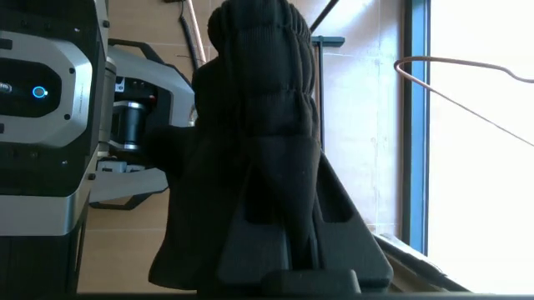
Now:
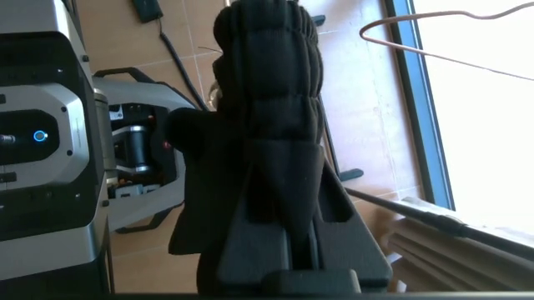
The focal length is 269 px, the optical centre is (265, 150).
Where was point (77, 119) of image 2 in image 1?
[83, 84]
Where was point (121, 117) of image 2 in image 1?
[121, 90]
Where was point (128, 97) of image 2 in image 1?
[133, 71]
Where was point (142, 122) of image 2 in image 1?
[142, 100]
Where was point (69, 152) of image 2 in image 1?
[67, 116]
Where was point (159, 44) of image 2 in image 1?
[177, 27]
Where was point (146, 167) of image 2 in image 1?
[135, 146]
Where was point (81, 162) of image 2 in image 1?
[76, 129]
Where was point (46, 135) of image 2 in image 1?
[46, 93]
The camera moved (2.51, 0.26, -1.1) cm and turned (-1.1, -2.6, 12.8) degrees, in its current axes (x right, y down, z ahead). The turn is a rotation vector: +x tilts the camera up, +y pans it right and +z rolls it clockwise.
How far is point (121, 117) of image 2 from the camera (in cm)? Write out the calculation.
In image 1: (121, 90)
Lens distortion: small
Corrected for the turn = (121, 90) rotated by (1.1, 2.6, -12.8) degrees = (126, 118)
Parallax in x = 126 - 121 = 5 px, too small to triangulate
Estimated depth: about 98.7 cm
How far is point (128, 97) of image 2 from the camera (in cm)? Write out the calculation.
In image 1: (133, 71)
Lens distortion: small
Corrected for the turn = (133, 71) rotated by (1.1, 2.6, -12.8) degrees = (133, 97)
Parallax in x = 133 - 128 = 5 px, too small to triangulate
Estimated depth: about 96.8 cm
